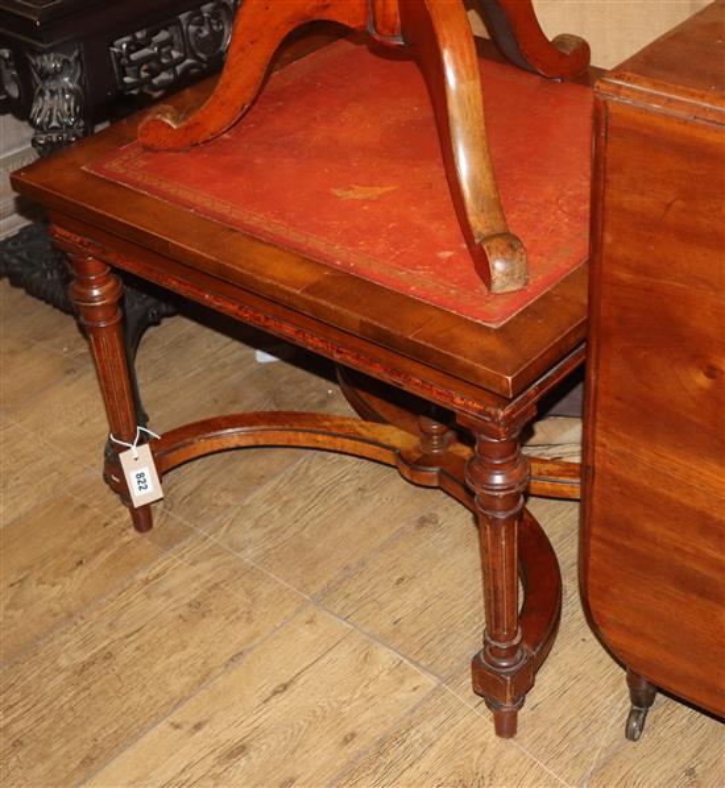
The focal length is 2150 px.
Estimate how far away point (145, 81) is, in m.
2.931
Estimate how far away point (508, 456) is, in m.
2.411
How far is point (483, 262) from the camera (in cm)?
238.1
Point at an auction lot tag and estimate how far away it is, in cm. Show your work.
Position in the image: (141, 476)
Endpoints: (135, 448), (148, 502)
Size in the image = √((148 - 135)² + (502 - 448)²) = 56 px
Physical size ≈ 7.5 cm
Depth = focal length · physical size / size in the image = 2150 · 7.5 / 56 = 287.9 cm
